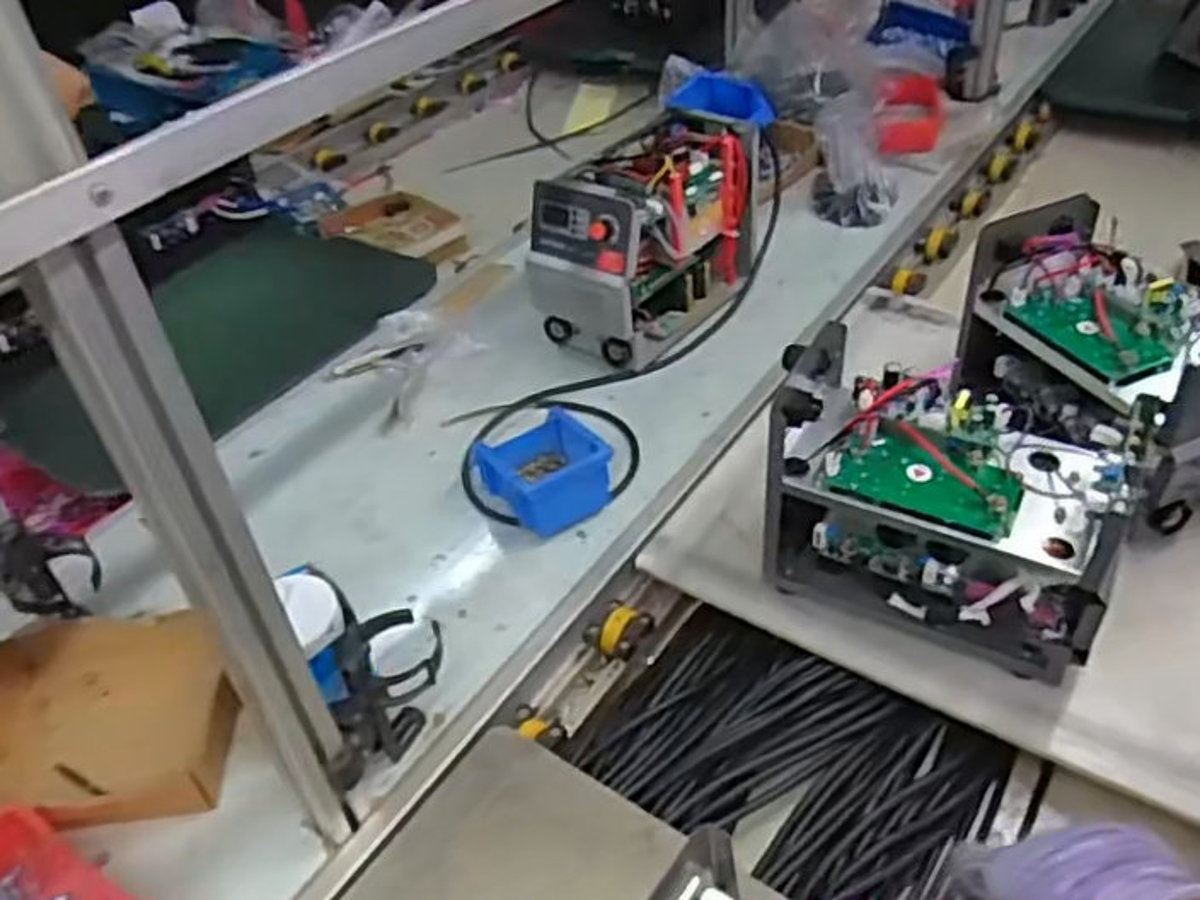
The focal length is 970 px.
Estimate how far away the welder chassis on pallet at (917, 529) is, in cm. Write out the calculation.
Endpoints: (766, 438), (1117, 565)
True size ≈ 33.2 cm
Size in the image = √((1117 - 766)² + (565 - 438)²) = 373 px
Distance from the camera = focal length · true size / size in the image = 970 · 33.2 / 373 = 86.3 cm
